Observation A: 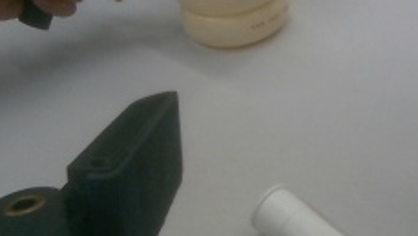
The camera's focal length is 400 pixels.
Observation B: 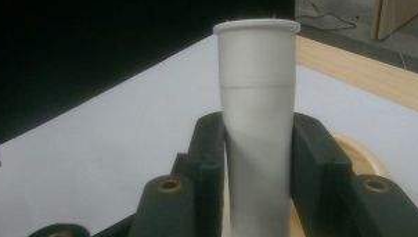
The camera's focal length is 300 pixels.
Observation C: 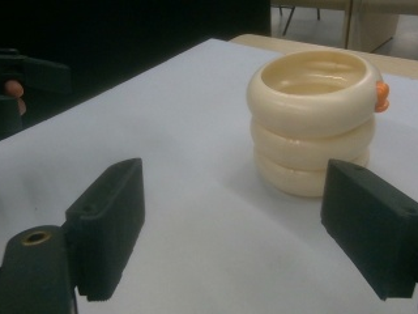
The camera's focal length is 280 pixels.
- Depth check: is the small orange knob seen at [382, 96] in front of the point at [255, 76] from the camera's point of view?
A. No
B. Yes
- B.
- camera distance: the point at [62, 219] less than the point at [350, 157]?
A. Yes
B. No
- B.
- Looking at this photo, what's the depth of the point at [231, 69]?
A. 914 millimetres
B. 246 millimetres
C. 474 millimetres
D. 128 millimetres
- C.
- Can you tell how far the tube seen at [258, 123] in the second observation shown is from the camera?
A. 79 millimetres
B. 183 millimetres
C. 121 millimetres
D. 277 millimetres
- A.
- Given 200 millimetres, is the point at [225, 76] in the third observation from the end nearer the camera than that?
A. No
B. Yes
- A.
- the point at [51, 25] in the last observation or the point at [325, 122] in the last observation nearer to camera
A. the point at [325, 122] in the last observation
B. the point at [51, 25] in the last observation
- A.
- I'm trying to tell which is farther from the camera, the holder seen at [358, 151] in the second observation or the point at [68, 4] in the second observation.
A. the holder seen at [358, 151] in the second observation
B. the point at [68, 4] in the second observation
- B.
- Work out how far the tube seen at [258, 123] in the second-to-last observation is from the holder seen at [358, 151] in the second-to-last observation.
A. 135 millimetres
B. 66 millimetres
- A.
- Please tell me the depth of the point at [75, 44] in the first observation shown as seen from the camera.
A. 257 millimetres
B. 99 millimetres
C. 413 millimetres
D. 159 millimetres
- C.
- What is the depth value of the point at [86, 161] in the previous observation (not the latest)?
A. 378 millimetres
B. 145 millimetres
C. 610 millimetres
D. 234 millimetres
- A.
